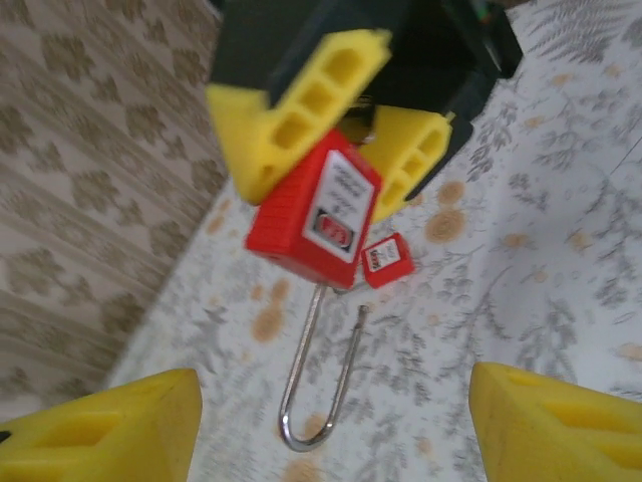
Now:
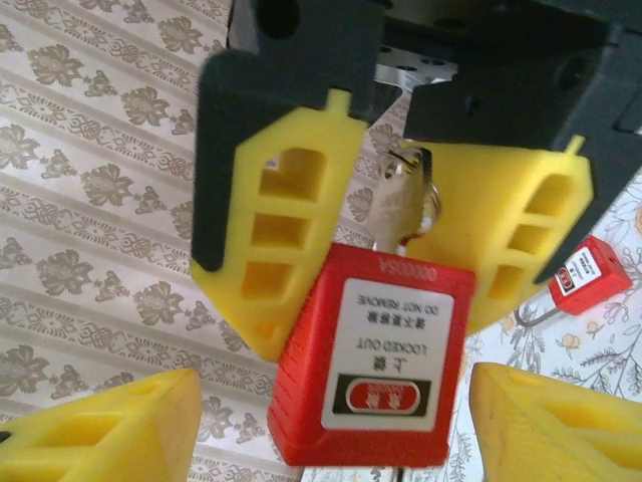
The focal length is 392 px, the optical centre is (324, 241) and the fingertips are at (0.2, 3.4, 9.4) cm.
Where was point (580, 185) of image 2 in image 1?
[444, 142]
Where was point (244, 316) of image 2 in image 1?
[260, 156]
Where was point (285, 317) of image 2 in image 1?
[284, 167]
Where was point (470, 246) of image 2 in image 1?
[383, 163]
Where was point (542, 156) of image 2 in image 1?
[434, 117]
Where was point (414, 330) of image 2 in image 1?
[354, 198]
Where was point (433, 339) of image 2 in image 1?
[360, 208]
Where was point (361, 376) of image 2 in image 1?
[326, 213]
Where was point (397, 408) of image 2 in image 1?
[338, 241]
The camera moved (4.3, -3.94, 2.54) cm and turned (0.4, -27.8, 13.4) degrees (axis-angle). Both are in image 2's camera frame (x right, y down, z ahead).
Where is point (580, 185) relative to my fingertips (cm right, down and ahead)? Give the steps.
In image 1: (444, 142)
Lens distortion: small
Corrected for the turn = (444, 142) rotated by (-0.4, 27.8, -13.4) degrees = (670, 54)
Shift in y = 54 − 185 = -131 px
Pixels from centre = 54 − 241 = -187 px
Depth = (focal length × move down − pixels from centre × move ahead) ÷ shift = (392 × (-3.94) − (-187) × 2.54) ÷ (-131) = (-1544.48 − (-474.98)) ÷ (-131) = -1069.5 ÷ (-131) = 8.2 cm
Right of the camera = (x − centre x) × depth ÷ focal length = (580 − 324) × 8.2 ÷ 392 = 5.4 cm
Down from the camera = (y − centre y) × depth ÷ focal length = (185 − 241) × 8.2 ÷ 392 = -1.2 cm
From the fingertips = (right, down, depth) − fingertips = (5.4, -1.2, 8.2) − (0.2, 3.4, 9.4) = (5.2, -4.6, -1.2) cm
Between the fingers? no
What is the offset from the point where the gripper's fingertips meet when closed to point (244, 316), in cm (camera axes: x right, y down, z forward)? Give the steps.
In image 1: (260, 156)
Lens distortion: small
Corrected for the turn = (260, 156) rotated by (-0.4, 27.8, -13.4) degrees = (435, 151)
Shift in x = 435 − 244 = 191 px
Pixels from centre = 435 − 324 = 111 px
Depth = (focal length × move right − pixels from centre × move ahead) ÷ shift = (392 × 4.3 − 111 × 2.54) ÷ 191 = (1685.6 − 281.94) ÷ 191 = 1403.66 ÷ 191 = 7.3 cm
Right of the camera = (x − centre x) × depth ÷ focal length = (244 − 324) × 7.3 ÷ 392 = -1.5 cm
Down from the camera = (y − centre y) × depth ÷ focal length = (316 − 241) × 7.3 ÷ 392 = 1.4 cm
From the fingertips = (right, down, depth) − fingertips = (-1.5, 1.4, 7.3) − (0.2, 3.4, 9.4) = (-1.7, -2.0, -2.1) cm
Between the fingers? no
